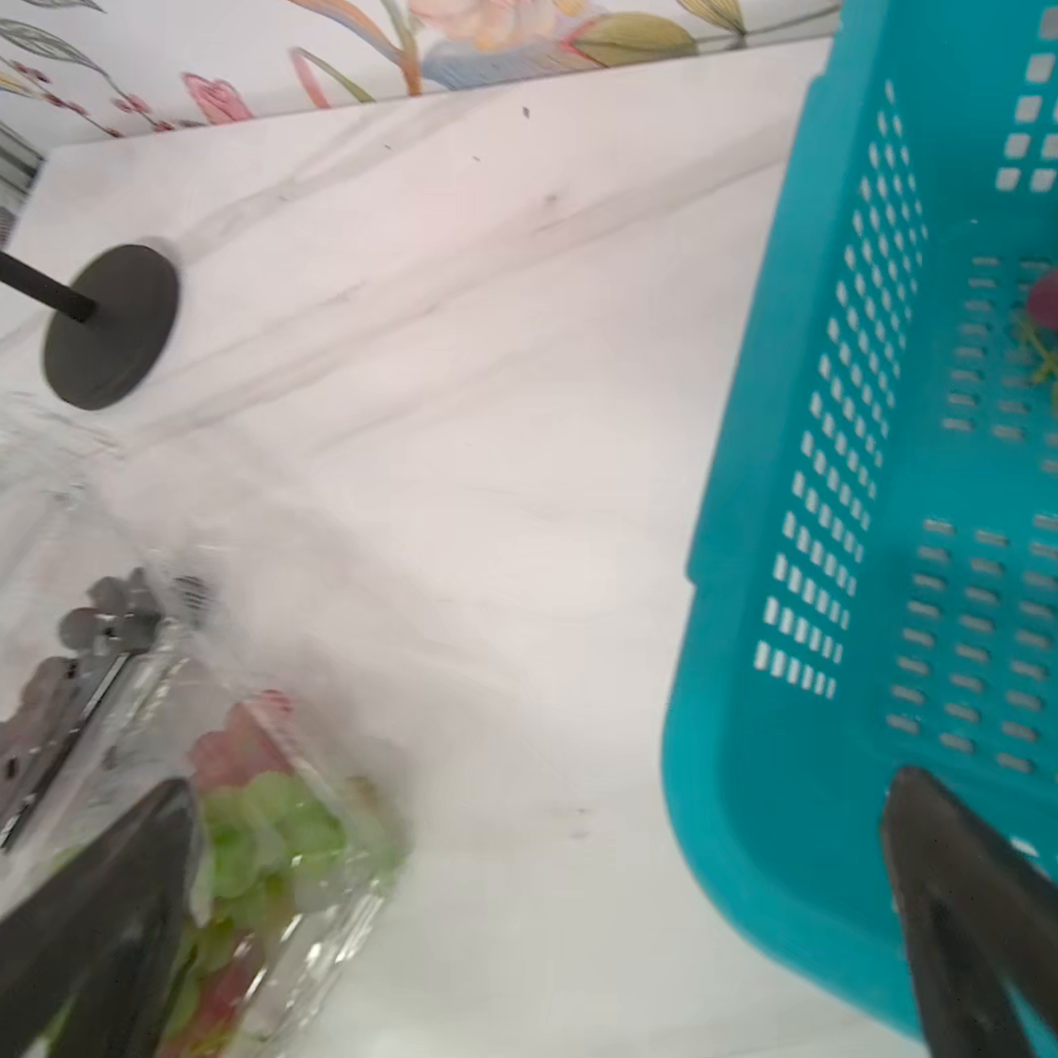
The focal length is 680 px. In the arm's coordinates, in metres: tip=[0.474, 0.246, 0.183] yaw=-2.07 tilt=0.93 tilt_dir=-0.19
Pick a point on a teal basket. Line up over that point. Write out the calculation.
Teal basket: pixel (790, 494)
Going straight down, the gripper lands at: (648, 803)
Error right in the image ~ 0.040 m
Error up in the image ~ 0.067 m
Image right, in the arm's axes = (cos(yaw), sin(yaw)) = (cos(-2.07), sin(-2.07)) = (-0.479, -0.878)
Image up, in the arm's axes = (-sin(yaw), cos(yaw)) = (0.878, -0.479)
Move = error right * image right + error up * image up = 0.040 * (-0.479, -0.878) + 0.067 * (0.878, -0.479) = (0.040, -0.067) m
Target = tip + move = (0.474, 0.246) + (0.040, -0.067) = (0.514, 0.179) m
Length of the move = sqrt(0.040**2 + (-0.067)**2) = 0.078 m
Lined up to begin with (within 0.02 m)? 0.078 >= 0.02, so no
